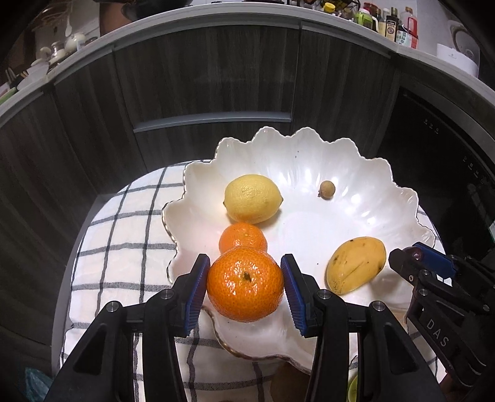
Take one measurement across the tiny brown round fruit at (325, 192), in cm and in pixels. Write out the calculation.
Actual size ≈ 2.6 cm
Edge pixels: (324, 199), (329, 180)
Apparent size = √((329 - 324)² + (199 - 180)²) = 20 px
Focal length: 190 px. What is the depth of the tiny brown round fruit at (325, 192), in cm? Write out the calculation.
Distance = focal length · actual size / apparent size = 190 · 2.6 / 20 = 24.7 cm
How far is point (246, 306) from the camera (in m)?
0.09
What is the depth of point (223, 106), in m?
0.57
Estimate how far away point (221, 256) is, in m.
0.11
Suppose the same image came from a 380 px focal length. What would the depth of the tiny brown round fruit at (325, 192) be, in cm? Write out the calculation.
Distance = focal length · actual size / apparent size = 380 · 2.6 / 20 = 49.4 cm
